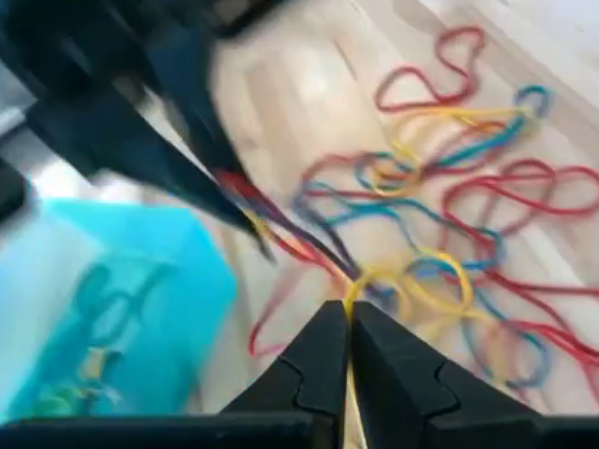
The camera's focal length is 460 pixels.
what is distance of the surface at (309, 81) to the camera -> ~41.8 centimeters
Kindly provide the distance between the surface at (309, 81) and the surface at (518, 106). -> ~18.7 centimeters
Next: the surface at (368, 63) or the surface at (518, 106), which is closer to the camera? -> the surface at (518, 106)
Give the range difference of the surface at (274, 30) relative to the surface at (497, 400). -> ~44.0 centimeters
